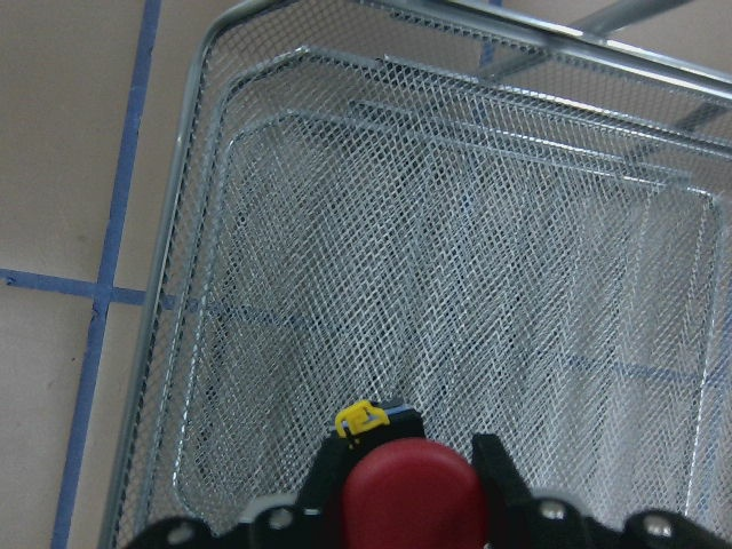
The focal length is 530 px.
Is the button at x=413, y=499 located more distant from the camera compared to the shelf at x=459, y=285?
no

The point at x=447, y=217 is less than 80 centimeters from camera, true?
yes

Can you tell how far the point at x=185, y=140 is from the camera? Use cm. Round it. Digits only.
20

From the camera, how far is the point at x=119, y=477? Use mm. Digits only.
203

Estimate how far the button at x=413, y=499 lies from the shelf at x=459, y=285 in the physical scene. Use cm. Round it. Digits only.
25

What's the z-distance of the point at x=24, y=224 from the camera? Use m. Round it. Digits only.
0.34

